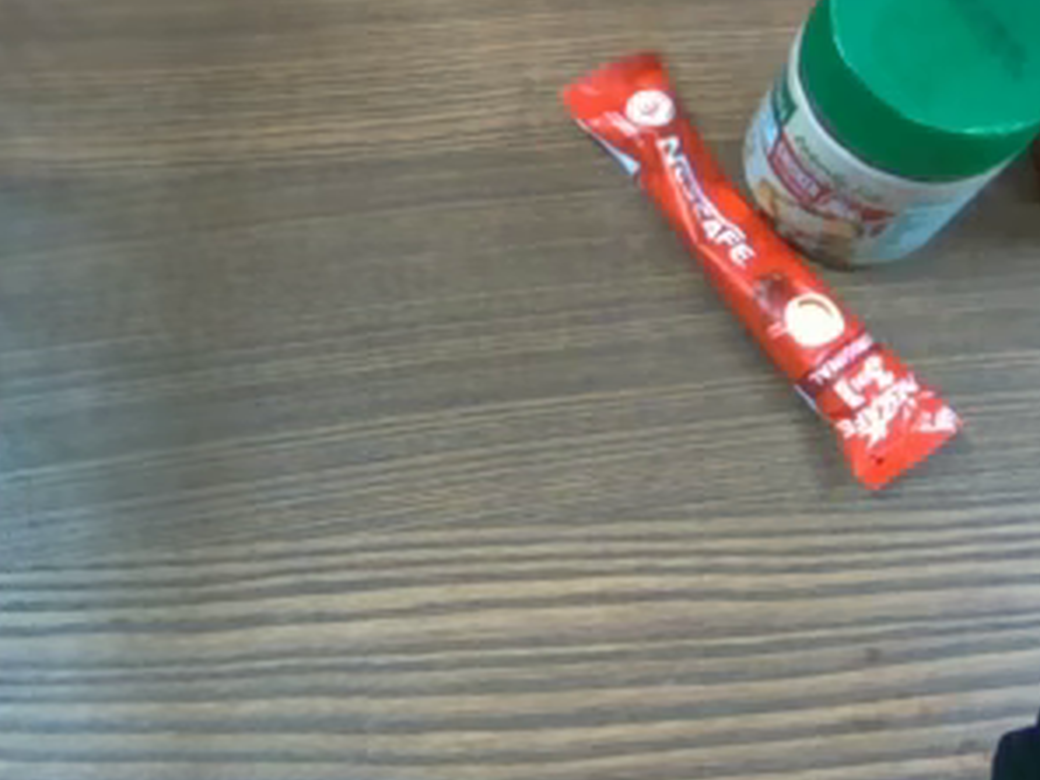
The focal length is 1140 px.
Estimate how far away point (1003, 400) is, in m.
0.340
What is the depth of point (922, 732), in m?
0.309
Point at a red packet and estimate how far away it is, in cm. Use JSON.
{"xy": [887, 414], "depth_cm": 32.4}
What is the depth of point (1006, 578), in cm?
32.3
